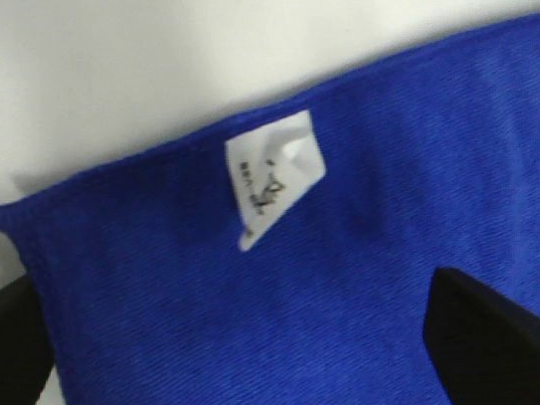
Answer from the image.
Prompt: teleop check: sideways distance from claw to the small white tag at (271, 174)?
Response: The TCP must translate sideways to align with the small white tag at (271, 174), by 0.8 cm right.

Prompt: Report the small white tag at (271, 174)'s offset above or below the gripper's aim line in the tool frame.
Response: In the tool frame, the up-or-down offset from the tool line to the small white tag at (271, 174) is 3.1 cm up.

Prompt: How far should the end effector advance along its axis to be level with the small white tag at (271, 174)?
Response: The forward distance from the fingertips along the approach axis to the small white tag at (271, 174) is 1.0 cm.

